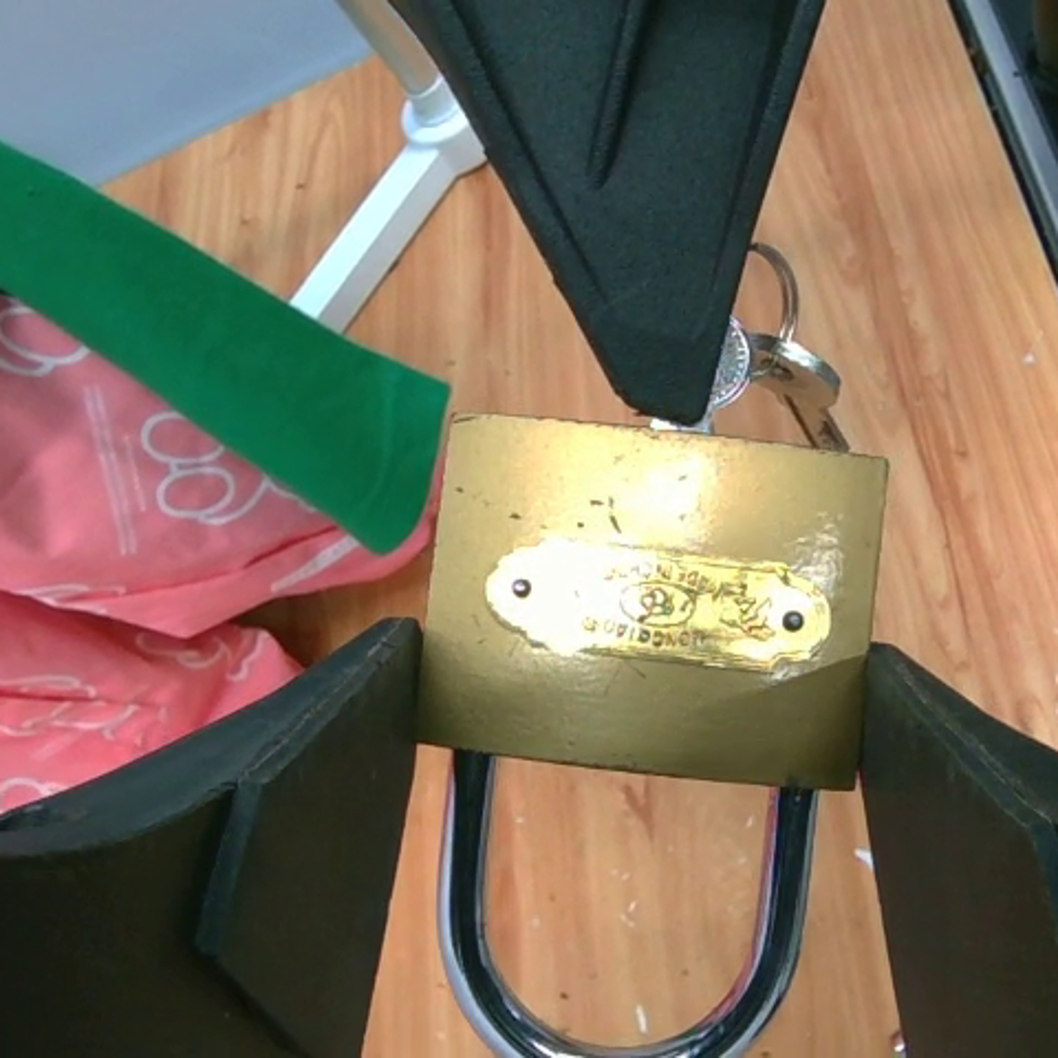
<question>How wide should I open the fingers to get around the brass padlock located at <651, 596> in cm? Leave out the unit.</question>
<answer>6.5</answer>
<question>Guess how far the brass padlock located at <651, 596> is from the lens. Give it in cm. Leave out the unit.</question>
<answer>13.7</answer>
